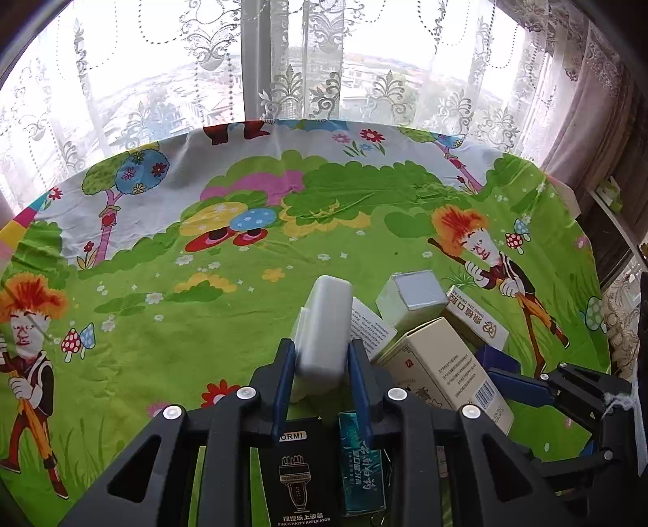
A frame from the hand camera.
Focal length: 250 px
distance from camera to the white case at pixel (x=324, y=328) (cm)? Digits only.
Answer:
12.0
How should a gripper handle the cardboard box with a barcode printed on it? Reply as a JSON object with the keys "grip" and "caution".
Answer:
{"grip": "close the jaws gently on two opposite sides of the box", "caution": "avoid squeezing hard enough to crush the cardboard, and watch for the other boxes right beside it"}
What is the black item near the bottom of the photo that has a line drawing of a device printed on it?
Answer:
It is a black product box.
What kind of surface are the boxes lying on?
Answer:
They are lying on a green fabric with a colourful cartoon print of characters, flowers, trees and mushrooms.
